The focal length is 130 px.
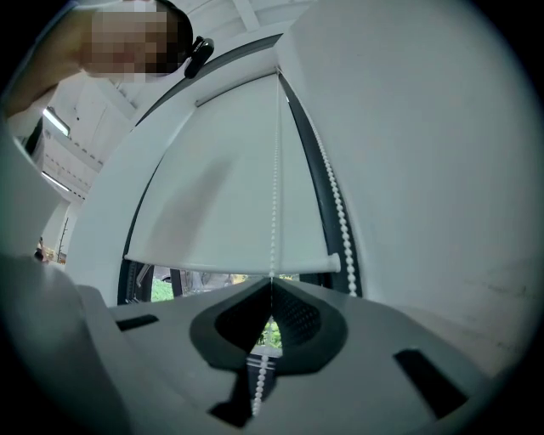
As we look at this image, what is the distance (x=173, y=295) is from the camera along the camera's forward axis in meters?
0.491

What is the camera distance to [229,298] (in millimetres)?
69

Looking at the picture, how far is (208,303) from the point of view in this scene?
6.0 cm

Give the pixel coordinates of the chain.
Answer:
[275, 171]
